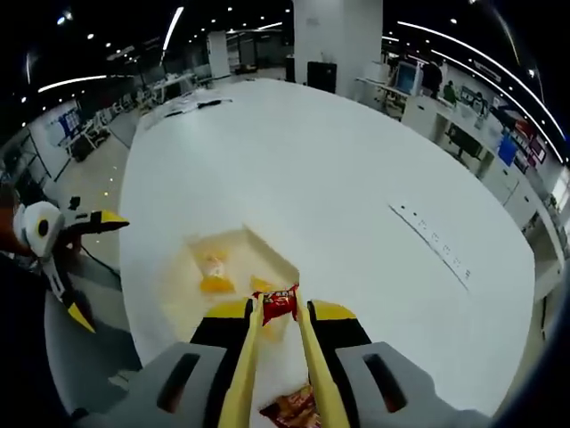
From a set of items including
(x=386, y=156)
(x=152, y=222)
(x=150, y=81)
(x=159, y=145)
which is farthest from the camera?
(x=150, y=81)

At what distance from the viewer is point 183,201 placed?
38.8 cm

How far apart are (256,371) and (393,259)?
0.28m

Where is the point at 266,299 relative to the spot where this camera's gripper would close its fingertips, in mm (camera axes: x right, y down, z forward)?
(-22, 4, 1)

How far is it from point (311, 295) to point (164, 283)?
24.8 centimetres

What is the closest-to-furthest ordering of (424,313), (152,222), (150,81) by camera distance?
(424,313) < (152,222) < (150,81)

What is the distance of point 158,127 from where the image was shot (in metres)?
0.76

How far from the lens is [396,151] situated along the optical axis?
0.52 metres

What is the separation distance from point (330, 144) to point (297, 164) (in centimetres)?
15.8

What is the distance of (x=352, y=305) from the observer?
0.801 feet

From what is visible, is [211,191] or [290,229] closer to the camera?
[290,229]

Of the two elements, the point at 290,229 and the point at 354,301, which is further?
the point at 290,229

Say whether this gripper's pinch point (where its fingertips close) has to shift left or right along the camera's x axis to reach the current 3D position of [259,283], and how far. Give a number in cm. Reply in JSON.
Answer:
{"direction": "left", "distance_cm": 4.3}

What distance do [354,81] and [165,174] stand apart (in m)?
2.71

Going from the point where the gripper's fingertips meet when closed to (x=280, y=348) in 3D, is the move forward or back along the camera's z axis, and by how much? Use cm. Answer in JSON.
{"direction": "forward", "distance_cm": 8.2}

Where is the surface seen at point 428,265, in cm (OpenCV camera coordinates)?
(28.0, 9.0, 27.1)

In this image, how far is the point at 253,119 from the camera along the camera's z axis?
67.3 centimetres

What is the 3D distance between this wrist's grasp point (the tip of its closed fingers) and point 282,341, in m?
0.14

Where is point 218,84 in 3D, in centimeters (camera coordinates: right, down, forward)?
(-165.3, -348.4, 380.4)

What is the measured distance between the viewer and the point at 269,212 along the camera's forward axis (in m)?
0.36

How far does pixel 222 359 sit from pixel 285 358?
0.679 feet

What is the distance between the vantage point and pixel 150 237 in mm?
326

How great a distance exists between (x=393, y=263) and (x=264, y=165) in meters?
0.37

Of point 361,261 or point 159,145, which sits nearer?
point 361,261

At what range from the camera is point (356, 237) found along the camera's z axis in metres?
0.32

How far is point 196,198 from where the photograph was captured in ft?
1.29

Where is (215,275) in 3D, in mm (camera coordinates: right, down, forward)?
(-96, 83, 254)
